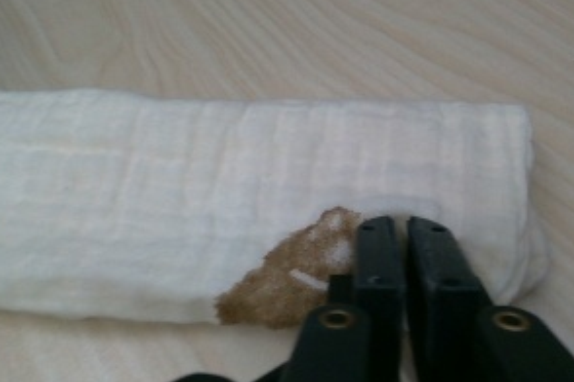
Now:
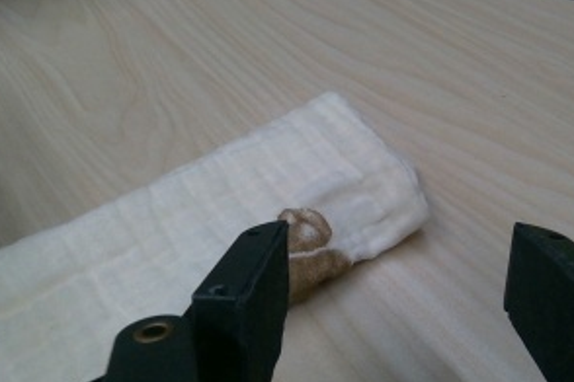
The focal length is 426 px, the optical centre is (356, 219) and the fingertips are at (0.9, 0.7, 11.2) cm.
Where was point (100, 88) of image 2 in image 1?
[80, 34]
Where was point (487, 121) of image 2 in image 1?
[553, 94]
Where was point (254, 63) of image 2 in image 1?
[265, 9]
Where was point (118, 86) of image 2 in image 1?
[100, 32]
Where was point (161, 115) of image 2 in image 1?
[147, 70]
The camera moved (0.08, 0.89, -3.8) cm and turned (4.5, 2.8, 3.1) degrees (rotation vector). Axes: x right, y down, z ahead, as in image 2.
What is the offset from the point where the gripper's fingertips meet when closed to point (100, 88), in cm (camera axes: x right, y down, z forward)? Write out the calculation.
In image 1: (80, 34)
Lens distortion: small
Corrected for the turn = (80, 34) rotated by (-4.5, -2.8, -3.1) degrees = (49, 83)
Parallax in x = 49 - 100 = -51 px
Pixels from centre = 49 - 356 = -307 px
Depth = (focal length · move right - pixels from centre · move ahead) / parallax = (426 · 0.08 - (-307) · (-3.8)) / (-51) = (34.08 - 1166.6) / (-51) = -1132.52 / (-51) = 22.2 cm
Right of the camera ≈ -13.5 cm
Down from the camera ≈ -6.9 cm
Offset = (right, down, depth) - fingertips = (-13.5, -6.9, 22.2) - (0.9, 0.7, 11.2) = (-14.4, -7.6, 11.0) cm
Would closing now pinch that exact spot? no
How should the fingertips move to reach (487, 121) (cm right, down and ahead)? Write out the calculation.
In image 1: (553, 94)
Lens distortion: small
Corrected for the turn = (553, 94) rotated by (-4.5, -2.8, -3.1) degrees = (519, 122)
Parallax in x = 519 - 487 = 32 px
Pixels from centre = 519 - 356 = 163 px
Depth = (focal length · move right - pixels from centre · move ahead) / parallax = (426 · 0.08 - 163 · (-3.8)) / 32 = (34.08 - (-619.4)) / 32 = 653.48 / 32 = 20.4 cm
Right of the camera = (x - centre x) · depth / focal length = (487 - 356) · 20.4 / 426 = 6.3 cm
Down from the camera = (y - centre y) · depth / focal length = (121 - 219) · 20.4 / 426 = -4.7 cm
Offset = (right, down, depth) - fingertips = (6.3, -4.7, 20.4) - (0.9, 0.7, 11.2) = (5.4, -5.4, 9.2) cm
Would closing now pinch that exact spot? no
